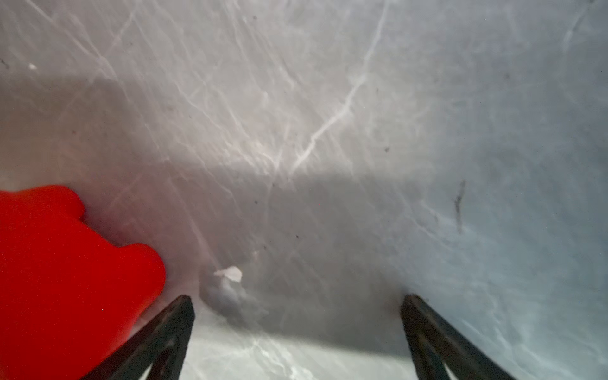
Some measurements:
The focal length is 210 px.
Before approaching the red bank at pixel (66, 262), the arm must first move 8.7 cm left and 2.8 cm up.
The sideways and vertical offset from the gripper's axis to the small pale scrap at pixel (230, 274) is 3.3 cm left and 0.6 cm up.
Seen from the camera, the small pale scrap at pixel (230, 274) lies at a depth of 10.3 cm.
